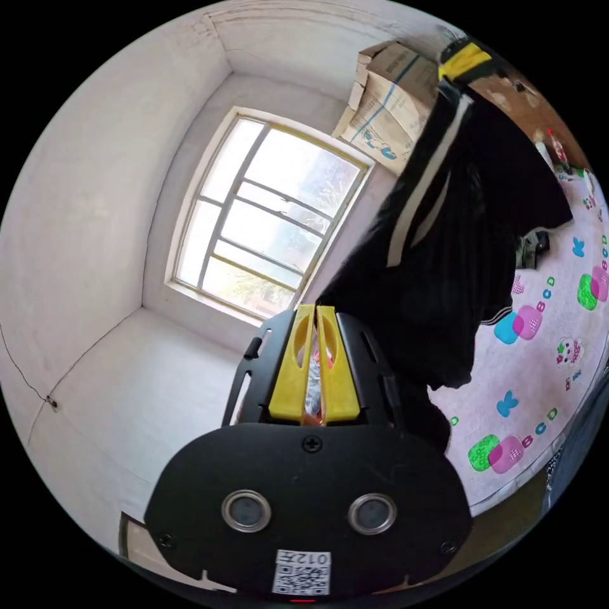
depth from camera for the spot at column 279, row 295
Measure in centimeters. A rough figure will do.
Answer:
Around 264 centimeters
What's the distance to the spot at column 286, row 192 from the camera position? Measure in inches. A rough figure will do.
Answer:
Around 78 inches
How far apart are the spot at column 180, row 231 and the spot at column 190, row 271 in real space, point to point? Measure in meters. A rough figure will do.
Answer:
Around 0.61 meters
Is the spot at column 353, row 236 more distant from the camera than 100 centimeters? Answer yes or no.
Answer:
Yes
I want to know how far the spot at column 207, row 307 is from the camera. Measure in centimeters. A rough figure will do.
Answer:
Around 227 centimeters
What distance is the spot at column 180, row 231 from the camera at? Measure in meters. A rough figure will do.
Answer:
Around 1.89 meters
